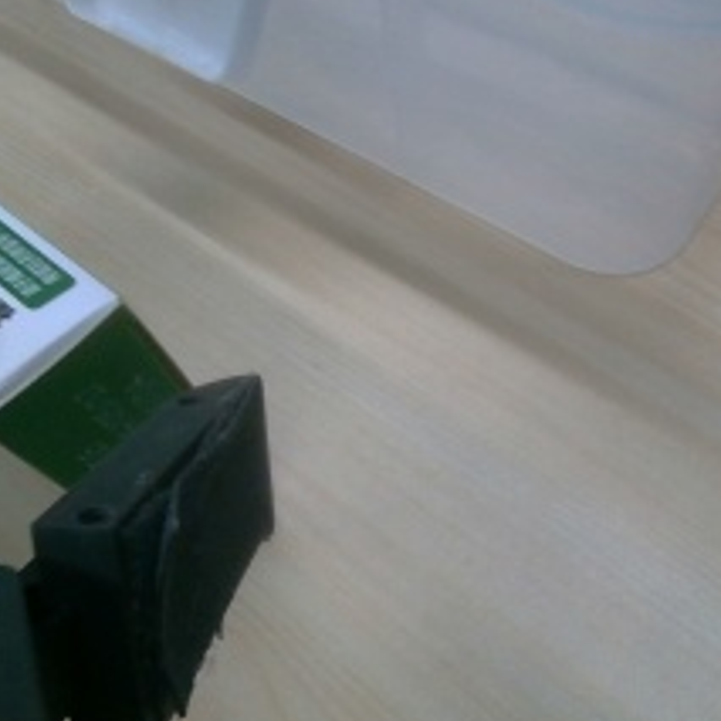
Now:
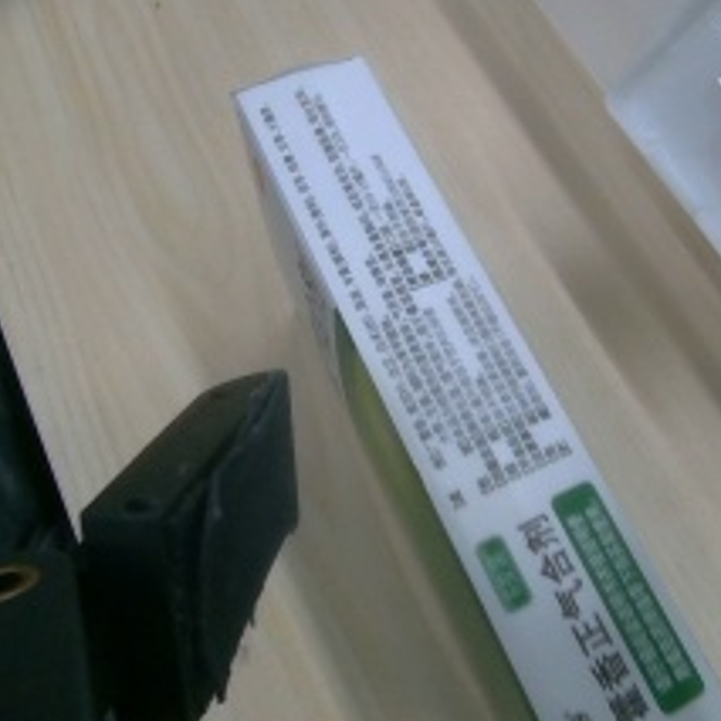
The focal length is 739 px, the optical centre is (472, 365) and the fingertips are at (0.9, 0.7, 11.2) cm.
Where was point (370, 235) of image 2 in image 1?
out of view
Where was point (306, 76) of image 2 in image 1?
out of view
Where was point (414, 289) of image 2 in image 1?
out of view
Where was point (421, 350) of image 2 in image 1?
out of view
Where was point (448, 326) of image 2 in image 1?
out of view
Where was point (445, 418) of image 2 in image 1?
out of view
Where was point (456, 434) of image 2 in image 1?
out of view
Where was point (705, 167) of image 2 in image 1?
[168, 19]
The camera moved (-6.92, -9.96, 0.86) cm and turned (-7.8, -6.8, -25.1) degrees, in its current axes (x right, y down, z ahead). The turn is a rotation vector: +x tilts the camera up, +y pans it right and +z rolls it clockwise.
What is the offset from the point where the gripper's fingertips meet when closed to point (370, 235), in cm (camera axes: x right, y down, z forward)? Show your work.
Same point in image 1: out of view, so can't triangulate
Depth ≈ 13.2 cm
Right of the camera = (x − centre x) × depth / focal length = (370 − 472) × 13.2 / 739 = -1.8 cm
Down from the camera = (y − centre y) × depth / focal length = (235 − 365) × 13.2 / 739 = -2.3 cm
Offset = (right, down, depth) − fingertips = (-1.8, -2.3, 13.2) − (0.9, 0.7, 11.2) = (-2.7, -3.0, 2.0) cm
Between the fingers? no
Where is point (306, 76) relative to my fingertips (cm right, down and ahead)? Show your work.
Same point in image 1: out of view, so can't triangulate
Depth ≈ 14.4 cm
Right of the camera = (x − centre x) × depth / focal length = (306 − 472) × 14.4 / 739 = -3.2 cm
Down from the camera = (y − centre y) × depth / focal length = (76 − 365) × 14.4 / 739 = -5.6 cm
Offset = (right, down, depth) − fingertips = (-3.2, -5.6, 14.4) − (0.9, 0.7, 11.2) = (-4.1, -6.3, 3.2) cm
Between the fingers? no
